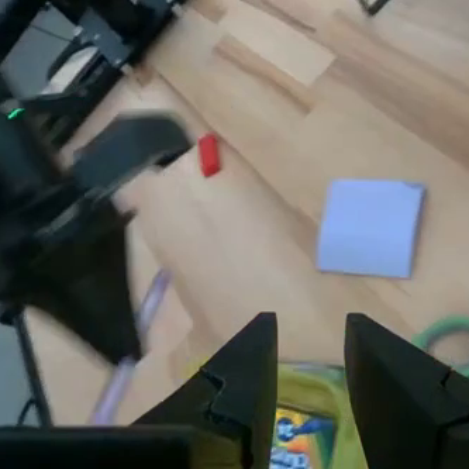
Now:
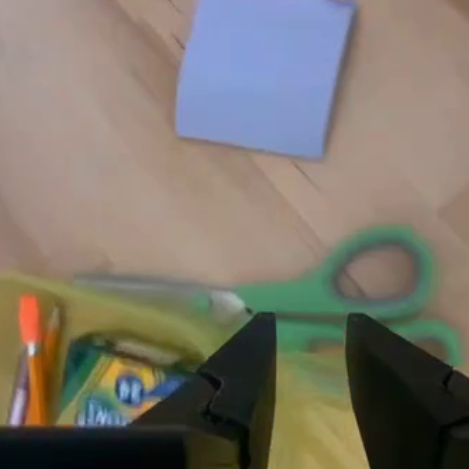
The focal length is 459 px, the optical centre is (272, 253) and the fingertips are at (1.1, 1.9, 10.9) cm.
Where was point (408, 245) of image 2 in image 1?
out of view
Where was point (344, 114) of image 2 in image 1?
[423, 251]
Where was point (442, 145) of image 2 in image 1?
out of view
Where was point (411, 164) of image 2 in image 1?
out of view
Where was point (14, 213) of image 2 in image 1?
[212, 323]
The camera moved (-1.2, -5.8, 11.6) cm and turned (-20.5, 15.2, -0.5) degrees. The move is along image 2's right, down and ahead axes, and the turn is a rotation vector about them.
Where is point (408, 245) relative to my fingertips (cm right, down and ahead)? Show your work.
In image 1: out of view, so can't triangulate
Estimated depth: about 20.0 cm
Right of the camera = (x - centre x) * depth / focal length = (408 - 272) * 20.0 / 459 = 5.9 cm
Down from the camera = (y - centre y) * depth / focal length = (245 - 253) * 20.0 / 459 = -0.3 cm
Offset = (right, down, depth) - fingertips = (5.9, -0.3, 20.0) - (1.1, 1.9, 10.9) = (4.8, -2.2, 9.1) cm
If I closed now, would that point be between the fingertips? no
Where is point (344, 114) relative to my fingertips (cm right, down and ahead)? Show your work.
In image 1: (423, 251)
Lens distortion: small
Without the rotation = (423, 251) rotated by (20.5, -15.2, 0.5) degrees = (301, 84)
Parallax in x = 301 - 344 = -43 px
Pixels from centre = 301 - 272 = 29 px
Depth = (focal length * move right - pixels from centre * move ahead) / parallax = (459 * (-1.2) - 29 * 11.6) / (-43) = (-550.8 - 336.4) / (-43) = -887.2 / (-43) = 20.6 cm
Right of the camera = (x - centre x) * depth / focal length = (344 - 272) * 20.6 / 459 = 3.2 cm
Down from the camera = (y - centre y) * depth / focal length = (114 - 253) * 20.6 / 459 = -6.2 cm
Offset = (right, down, depth) - fingertips = (3.2, -6.2, 20.6) - (1.1, 1.9, 10.9) = (2.1, -8.1, 9.7) cm
If I closed now, would that point be between the fingertips? no
